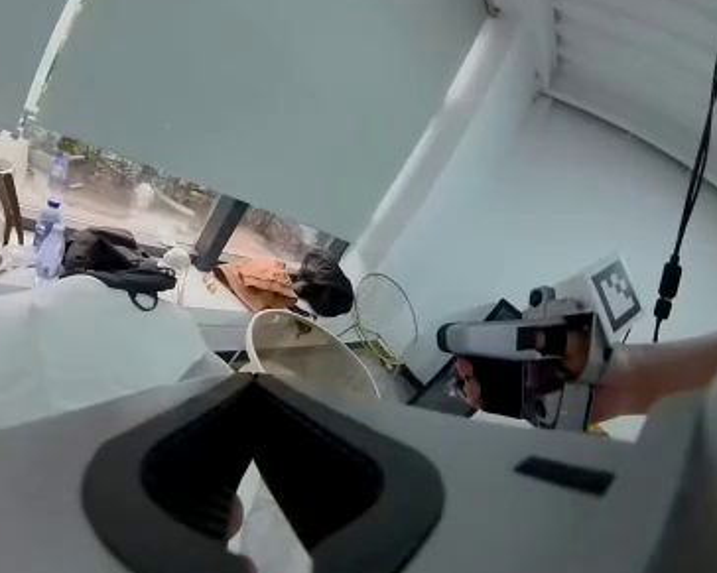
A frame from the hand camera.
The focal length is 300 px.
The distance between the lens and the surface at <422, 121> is 164.0cm.
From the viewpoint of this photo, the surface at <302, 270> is 167.4cm away.
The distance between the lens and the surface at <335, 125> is 119.0cm.
